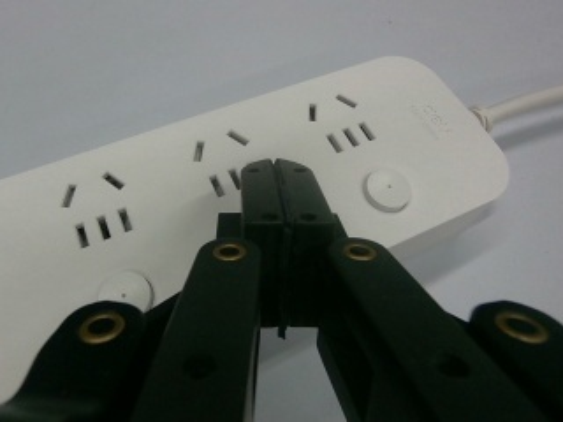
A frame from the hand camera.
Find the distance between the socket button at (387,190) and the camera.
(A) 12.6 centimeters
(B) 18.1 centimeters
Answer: (A)
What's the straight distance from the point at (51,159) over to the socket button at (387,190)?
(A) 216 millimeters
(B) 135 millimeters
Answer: (B)
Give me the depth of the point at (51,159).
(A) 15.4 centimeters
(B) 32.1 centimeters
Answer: (A)
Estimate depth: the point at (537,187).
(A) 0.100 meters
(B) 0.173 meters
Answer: (B)
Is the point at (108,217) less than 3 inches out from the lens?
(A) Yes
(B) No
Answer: (B)
